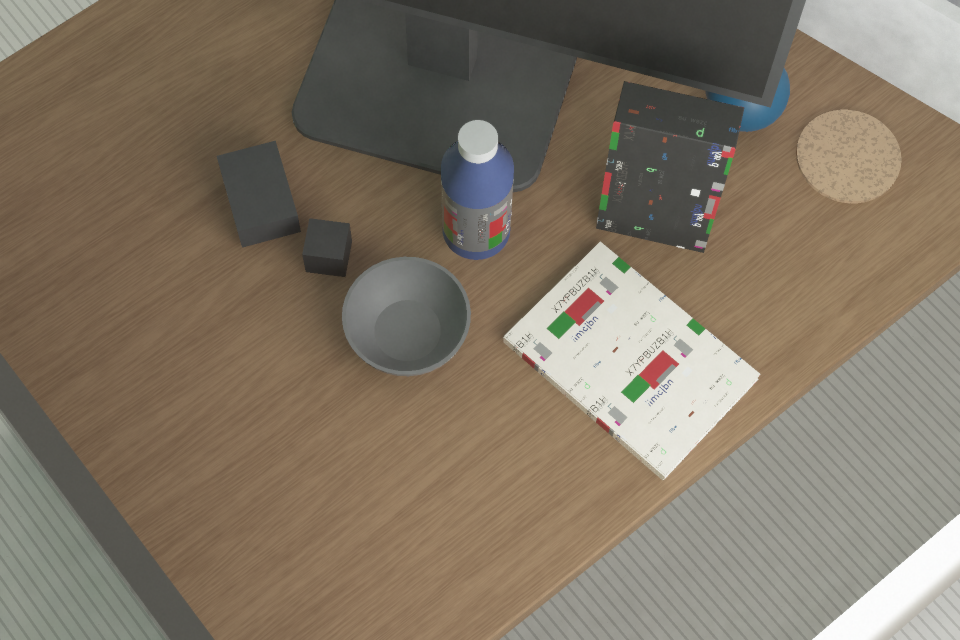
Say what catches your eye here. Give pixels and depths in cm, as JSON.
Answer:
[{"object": "book", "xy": [631, 360], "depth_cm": 133.6}, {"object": "bowl", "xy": [406, 316], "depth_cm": 135.7}]

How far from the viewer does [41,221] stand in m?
1.393

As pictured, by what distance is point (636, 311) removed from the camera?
1.353 metres

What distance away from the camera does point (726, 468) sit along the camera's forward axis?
2.003m

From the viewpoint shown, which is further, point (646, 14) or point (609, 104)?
point (609, 104)

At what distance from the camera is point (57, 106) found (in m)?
1.437

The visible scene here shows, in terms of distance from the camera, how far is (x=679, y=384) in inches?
52.29

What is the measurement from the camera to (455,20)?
4.407 ft

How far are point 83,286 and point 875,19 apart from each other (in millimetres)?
694

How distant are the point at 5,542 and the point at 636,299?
95.1 cm

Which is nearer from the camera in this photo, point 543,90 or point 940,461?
point 543,90

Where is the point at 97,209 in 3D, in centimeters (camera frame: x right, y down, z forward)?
(-32.0, -9.3, 139.8)

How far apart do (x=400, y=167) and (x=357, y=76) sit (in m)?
0.092

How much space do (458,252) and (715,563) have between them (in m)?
0.732

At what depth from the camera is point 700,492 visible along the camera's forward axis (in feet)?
6.531

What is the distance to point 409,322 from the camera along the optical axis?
135.5cm

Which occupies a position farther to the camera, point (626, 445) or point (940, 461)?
point (940, 461)

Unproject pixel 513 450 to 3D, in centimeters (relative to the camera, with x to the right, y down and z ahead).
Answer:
(2.6, 10.3, 131.7)
